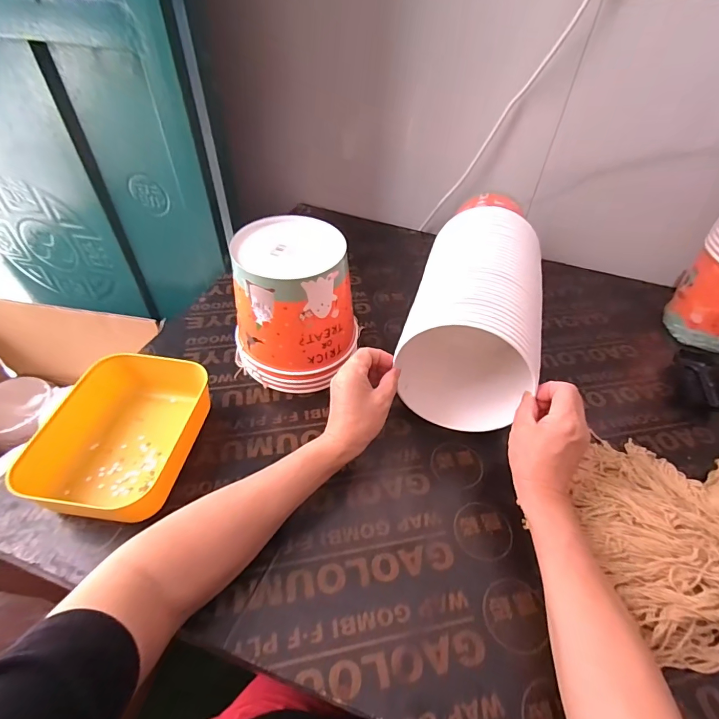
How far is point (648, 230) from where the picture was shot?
74.4cm

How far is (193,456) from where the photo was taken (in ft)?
1.530

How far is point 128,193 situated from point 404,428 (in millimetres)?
617

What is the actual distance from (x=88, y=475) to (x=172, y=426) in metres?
0.097

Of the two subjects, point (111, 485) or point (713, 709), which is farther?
point (111, 485)

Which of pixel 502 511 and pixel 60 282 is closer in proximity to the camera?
pixel 502 511

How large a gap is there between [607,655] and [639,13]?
80.6 cm

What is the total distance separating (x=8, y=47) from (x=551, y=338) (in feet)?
2.843

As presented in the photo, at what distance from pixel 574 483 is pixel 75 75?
0.857 metres

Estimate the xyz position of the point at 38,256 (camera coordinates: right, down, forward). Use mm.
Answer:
(-642, -201, 842)

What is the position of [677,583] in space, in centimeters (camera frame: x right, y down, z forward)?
(28.9, 20.4, 33.9)

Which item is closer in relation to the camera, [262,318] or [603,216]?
[262,318]

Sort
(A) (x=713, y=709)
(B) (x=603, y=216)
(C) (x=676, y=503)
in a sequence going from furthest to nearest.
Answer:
(B) (x=603, y=216)
(C) (x=676, y=503)
(A) (x=713, y=709)

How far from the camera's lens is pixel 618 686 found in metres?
0.252

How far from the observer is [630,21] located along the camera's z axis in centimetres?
60.3

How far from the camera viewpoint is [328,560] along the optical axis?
389mm

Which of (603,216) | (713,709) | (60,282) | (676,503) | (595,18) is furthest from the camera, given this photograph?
(60,282)

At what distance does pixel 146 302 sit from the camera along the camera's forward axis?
2.848 ft

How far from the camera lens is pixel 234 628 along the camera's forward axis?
34.5cm

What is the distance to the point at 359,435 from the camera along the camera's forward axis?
0.412 m

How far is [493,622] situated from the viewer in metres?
0.352

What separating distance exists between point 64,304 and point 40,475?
2.198ft

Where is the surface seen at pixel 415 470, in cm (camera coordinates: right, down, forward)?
(6.7, 13.4, 46.5)
